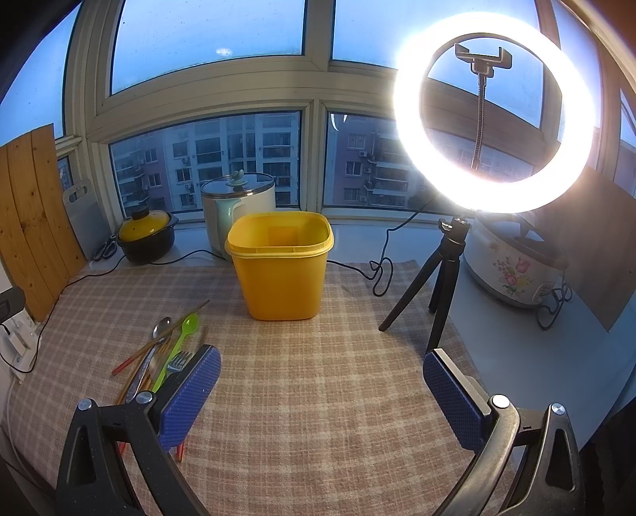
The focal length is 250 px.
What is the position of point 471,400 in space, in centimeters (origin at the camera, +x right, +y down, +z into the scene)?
(5.3, 4.4, 6.6)

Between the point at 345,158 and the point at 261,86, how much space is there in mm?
303

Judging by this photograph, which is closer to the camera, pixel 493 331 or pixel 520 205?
pixel 520 205

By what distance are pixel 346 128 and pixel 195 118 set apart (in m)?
0.41

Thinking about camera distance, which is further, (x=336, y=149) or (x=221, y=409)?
(x=336, y=149)

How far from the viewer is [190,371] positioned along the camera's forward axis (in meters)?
0.08

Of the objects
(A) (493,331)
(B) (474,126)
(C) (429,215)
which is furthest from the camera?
(C) (429,215)

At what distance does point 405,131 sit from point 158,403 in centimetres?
35.4

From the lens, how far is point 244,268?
1.005 ft

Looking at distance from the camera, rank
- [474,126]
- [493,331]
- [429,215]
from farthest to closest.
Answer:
[429,215] > [474,126] > [493,331]

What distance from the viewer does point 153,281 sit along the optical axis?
0.44 meters

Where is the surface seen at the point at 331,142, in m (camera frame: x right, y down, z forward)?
(0.033, -0.359, 0.585)

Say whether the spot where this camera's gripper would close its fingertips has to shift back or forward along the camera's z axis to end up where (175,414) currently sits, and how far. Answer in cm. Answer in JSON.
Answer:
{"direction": "back", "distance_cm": 6.6}

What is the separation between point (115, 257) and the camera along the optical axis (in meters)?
0.51

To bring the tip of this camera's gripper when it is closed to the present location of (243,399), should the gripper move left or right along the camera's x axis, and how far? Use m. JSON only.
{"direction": "left", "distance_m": 0.097}

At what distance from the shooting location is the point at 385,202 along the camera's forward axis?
2.335 ft

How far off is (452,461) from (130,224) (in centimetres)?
75.2

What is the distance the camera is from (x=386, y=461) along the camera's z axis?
0.21 metres

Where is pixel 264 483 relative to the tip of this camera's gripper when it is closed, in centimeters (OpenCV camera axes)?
(-6.1, 18.7, 5.9)

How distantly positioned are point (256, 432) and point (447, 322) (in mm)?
349

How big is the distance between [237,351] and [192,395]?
273 mm

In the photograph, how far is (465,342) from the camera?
0.35 metres

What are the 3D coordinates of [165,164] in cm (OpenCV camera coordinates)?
(-45.9, -33.4, 57.0)

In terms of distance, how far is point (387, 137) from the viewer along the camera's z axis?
23.00 inches

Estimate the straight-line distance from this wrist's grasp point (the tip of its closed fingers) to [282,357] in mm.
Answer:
223

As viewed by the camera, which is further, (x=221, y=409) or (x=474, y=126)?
(x=474, y=126)

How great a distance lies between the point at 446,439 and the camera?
226 millimetres
